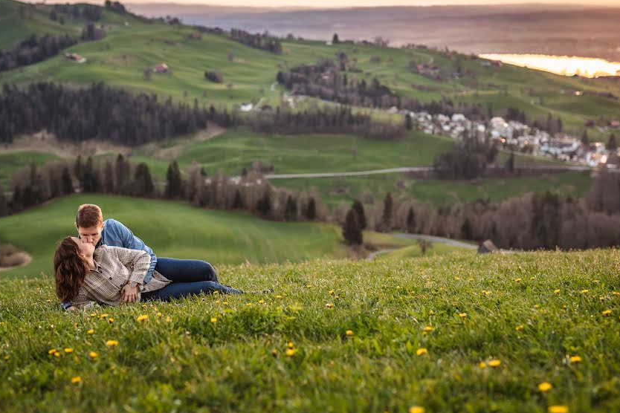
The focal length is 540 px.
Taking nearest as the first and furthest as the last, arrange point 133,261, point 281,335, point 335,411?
1. point 335,411
2. point 281,335
3. point 133,261

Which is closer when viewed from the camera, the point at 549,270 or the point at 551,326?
the point at 551,326

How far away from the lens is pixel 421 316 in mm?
8468

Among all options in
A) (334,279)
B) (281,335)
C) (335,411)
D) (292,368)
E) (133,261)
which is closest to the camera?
(335,411)

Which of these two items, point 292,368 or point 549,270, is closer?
point 292,368

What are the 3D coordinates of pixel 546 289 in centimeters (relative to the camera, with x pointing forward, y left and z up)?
(999, -441, -154)

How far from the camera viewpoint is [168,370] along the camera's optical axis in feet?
21.4

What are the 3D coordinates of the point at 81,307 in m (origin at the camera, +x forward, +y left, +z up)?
(10.17, 4.32, -1.92)

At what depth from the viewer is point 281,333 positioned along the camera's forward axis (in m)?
7.87

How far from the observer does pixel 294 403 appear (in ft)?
18.1

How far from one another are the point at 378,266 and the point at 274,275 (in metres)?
3.76

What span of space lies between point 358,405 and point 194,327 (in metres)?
3.37

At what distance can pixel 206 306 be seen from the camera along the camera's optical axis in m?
9.24

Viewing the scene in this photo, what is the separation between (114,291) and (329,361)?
547 cm

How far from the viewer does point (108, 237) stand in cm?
1096

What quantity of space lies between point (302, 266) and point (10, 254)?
71.8 m

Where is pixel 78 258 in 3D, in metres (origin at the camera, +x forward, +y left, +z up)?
(9.73, 4.19, -0.94)

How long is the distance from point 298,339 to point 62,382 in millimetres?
3074

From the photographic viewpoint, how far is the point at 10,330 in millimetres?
8763

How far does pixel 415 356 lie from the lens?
22.2 feet

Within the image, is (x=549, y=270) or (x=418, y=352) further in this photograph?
(x=549, y=270)

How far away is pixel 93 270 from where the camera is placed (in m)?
10.1

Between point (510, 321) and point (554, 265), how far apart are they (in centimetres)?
659
